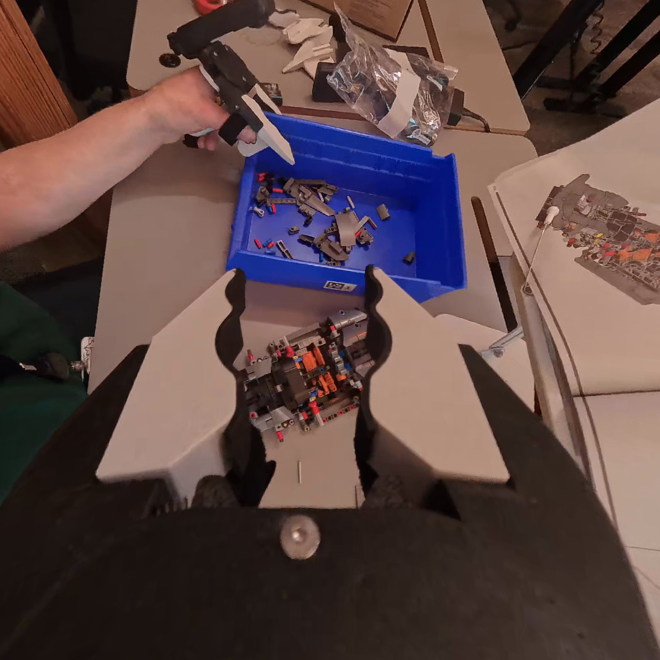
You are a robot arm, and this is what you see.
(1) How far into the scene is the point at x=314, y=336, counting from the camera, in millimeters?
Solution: 459 mm
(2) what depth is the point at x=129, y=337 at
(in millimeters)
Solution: 403 mm
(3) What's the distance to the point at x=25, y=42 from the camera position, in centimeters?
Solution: 42.1 cm
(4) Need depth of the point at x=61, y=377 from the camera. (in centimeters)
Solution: 35.0 cm
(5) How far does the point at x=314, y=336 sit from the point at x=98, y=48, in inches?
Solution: 34.5 in
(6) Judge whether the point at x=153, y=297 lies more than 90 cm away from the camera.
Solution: no
